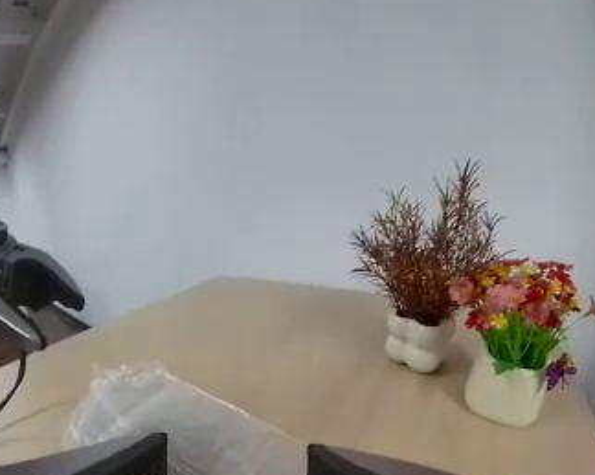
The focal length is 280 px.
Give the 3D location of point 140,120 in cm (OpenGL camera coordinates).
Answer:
(-72.5, 60.5, -120.0)

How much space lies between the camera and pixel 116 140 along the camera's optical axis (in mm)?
1318

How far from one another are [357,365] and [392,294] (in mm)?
129

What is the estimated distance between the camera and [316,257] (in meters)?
0.88

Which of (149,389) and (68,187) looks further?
(68,187)

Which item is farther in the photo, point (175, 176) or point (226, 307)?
point (175, 176)

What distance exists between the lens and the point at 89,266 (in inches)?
67.17

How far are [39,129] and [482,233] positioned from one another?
3.10m

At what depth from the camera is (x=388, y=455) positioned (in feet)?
0.79

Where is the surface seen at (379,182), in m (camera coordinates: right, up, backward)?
(0.221, 0.151, -0.769)

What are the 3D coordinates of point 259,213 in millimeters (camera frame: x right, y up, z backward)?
(-128, 84, -965)

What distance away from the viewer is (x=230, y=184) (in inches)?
39.65

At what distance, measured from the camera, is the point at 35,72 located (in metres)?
1.78

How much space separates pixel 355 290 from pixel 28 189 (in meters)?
3.46

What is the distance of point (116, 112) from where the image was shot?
1.28m

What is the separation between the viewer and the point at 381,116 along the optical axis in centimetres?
74.3

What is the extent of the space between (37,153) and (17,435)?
2.89 m

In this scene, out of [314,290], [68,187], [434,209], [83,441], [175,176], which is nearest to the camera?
[83,441]

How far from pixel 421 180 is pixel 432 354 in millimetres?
472

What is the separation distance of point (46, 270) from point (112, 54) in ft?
5.27

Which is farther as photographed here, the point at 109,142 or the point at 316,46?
the point at 109,142

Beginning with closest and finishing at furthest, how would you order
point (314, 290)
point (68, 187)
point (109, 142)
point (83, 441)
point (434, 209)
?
1. point (83, 441)
2. point (434, 209)
3. point (314, 290)
4. point (109, 142)
5. point (68, 187)

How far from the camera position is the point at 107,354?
1.457ft
